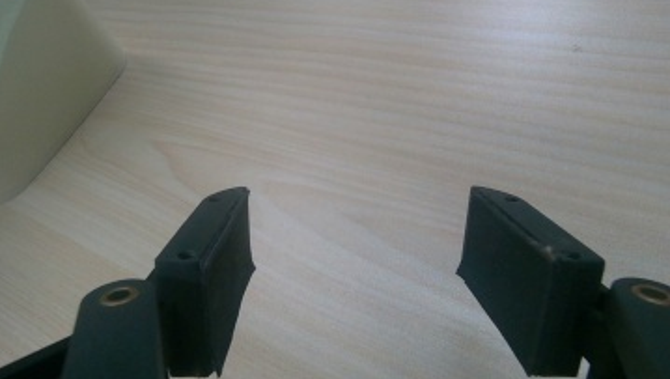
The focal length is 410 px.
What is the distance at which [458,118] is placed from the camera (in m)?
0.195

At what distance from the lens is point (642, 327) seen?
0.060 metres

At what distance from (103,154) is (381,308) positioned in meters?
0.197

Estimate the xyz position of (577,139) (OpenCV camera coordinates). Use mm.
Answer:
(103, -21, 175)

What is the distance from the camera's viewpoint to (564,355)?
0.075m

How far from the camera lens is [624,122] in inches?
6.83

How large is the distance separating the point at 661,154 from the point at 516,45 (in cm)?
8.3

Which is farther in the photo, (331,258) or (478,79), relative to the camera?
(478,79)

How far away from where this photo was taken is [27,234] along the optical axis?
0.228 m

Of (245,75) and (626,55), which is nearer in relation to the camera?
(626,55)

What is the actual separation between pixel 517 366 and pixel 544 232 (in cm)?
8.2

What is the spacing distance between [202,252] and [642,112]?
0.189m

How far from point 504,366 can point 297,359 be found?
0.074 meters

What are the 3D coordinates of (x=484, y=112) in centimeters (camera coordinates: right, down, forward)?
(7.0, -3.6, 19.3)

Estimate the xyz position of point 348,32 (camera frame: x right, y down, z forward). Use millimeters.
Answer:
(8, -96, 246)

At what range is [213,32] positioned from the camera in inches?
11.14

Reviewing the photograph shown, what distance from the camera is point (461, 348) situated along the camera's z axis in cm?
14.5

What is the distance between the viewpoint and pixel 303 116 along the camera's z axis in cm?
22.1

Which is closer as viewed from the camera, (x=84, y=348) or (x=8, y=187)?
(x=84, y=348)

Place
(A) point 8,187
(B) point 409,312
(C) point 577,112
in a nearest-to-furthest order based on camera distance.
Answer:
(B) point 409,312, (C) point 577,112, (A) point 8,187

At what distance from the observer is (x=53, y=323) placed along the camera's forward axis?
19.1cm

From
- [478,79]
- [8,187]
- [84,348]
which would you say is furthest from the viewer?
[8,187]

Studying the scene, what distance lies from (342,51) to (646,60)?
0.148m
